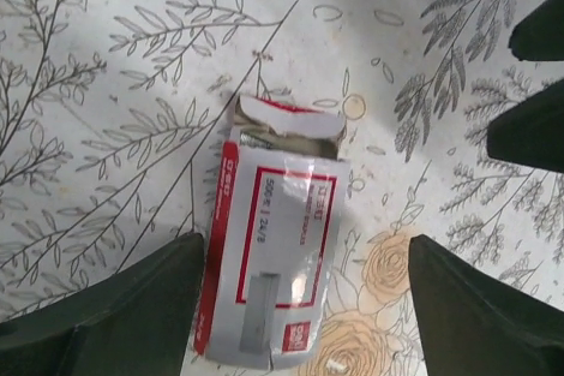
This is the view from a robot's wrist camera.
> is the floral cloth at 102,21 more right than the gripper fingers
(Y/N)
N
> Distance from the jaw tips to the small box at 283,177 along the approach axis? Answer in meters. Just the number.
0.010
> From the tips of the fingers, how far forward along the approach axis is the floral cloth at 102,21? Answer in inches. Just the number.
1.5
